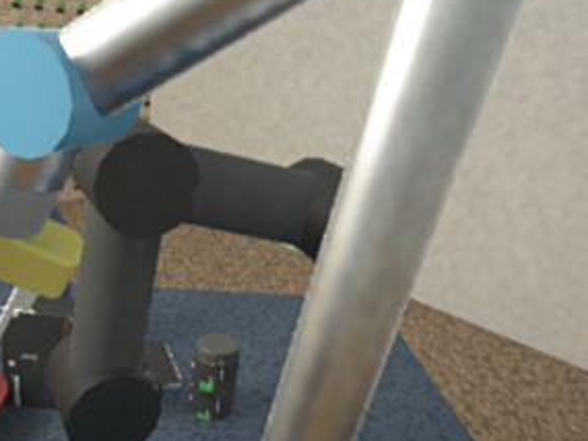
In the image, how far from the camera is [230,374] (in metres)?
0.927

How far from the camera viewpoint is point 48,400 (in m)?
0.910

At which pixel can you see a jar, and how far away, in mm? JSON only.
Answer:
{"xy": [215, 376], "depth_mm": 918}

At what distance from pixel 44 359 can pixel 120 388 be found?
0.286m

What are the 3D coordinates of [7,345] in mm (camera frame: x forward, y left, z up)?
(879, 412, -180)

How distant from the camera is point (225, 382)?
0.927 metres

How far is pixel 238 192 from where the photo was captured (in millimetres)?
646

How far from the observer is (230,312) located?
1321 millimetres

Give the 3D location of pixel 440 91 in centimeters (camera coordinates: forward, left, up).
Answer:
(35.4, -7.8, 6.8)

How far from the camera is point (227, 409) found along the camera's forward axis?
0.949 m

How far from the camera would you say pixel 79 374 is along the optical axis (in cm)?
67.0

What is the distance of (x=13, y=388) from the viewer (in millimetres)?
900
